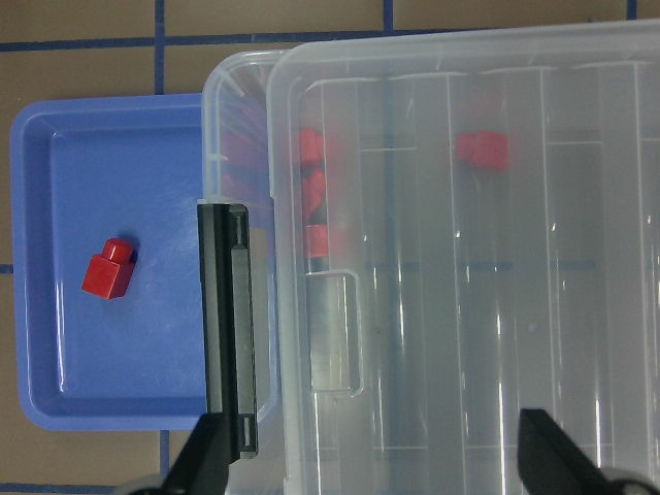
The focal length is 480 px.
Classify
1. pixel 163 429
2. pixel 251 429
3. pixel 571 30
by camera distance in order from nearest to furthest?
pixel 571 30 → pixel 251 429 → pixel 163 429

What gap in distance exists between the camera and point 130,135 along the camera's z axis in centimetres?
49.4

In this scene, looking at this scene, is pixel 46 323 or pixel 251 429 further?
pixel 46 323

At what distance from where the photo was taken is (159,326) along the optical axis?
496 mm

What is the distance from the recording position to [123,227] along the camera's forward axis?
0.496 metres

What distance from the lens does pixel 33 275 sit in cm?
48.0

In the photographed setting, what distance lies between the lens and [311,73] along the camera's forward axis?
33.0cm

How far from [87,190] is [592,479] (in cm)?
51.3

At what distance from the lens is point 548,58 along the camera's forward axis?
0.300m

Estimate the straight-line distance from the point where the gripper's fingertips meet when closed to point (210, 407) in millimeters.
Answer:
186

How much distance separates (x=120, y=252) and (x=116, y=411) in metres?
0.163

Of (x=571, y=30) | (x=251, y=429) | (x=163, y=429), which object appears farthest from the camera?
(x=163, y=429)

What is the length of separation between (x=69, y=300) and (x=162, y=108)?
0.729 feet

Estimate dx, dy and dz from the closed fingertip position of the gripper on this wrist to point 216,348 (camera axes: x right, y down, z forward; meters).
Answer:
(-0.089, 0.007, 0.154)

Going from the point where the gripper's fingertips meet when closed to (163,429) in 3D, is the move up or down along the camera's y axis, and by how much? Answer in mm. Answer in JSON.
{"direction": "down", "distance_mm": 122}

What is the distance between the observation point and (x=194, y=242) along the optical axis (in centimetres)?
49.2

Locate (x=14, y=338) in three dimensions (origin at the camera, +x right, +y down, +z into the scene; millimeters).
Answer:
(-336, 94, 503)

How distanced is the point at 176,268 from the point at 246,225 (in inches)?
8.02

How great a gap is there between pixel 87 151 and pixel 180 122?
10.6 centimetres

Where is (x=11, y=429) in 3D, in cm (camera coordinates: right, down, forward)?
(-34.2, 19.2, 50.6)

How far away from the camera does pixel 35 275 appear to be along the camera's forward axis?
481 millimetres

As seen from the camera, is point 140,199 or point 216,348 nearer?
point 216,348

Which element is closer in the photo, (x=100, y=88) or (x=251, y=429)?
(x=251, y=429)

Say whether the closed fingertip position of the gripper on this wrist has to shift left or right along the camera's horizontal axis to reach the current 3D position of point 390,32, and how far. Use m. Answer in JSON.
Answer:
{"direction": "right", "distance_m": 0.046}

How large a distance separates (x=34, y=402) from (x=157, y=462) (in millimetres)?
137

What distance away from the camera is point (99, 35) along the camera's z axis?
1.627ft

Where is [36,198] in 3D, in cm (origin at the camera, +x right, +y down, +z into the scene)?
(-30.0, -5.2, 48.3)
